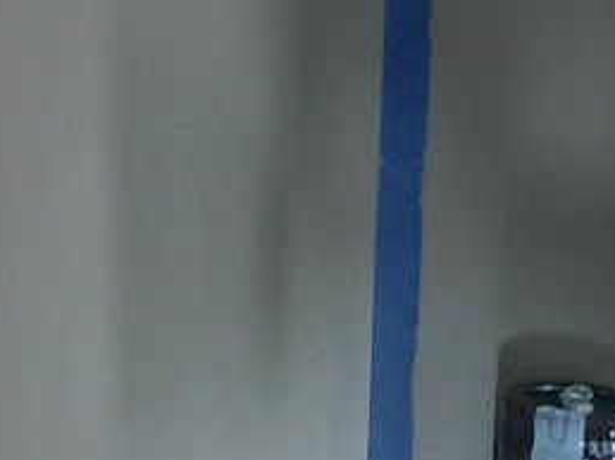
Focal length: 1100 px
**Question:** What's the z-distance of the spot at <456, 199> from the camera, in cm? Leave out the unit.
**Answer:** 22.5

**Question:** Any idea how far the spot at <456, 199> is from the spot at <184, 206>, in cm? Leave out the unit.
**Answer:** 5.6

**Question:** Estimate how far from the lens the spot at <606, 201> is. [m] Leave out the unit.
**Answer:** 0.220

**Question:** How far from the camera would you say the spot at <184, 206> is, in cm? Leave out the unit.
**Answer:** 23.4

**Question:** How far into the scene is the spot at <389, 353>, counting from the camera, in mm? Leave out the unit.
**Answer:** 230

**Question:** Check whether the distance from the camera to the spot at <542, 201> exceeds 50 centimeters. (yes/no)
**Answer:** No

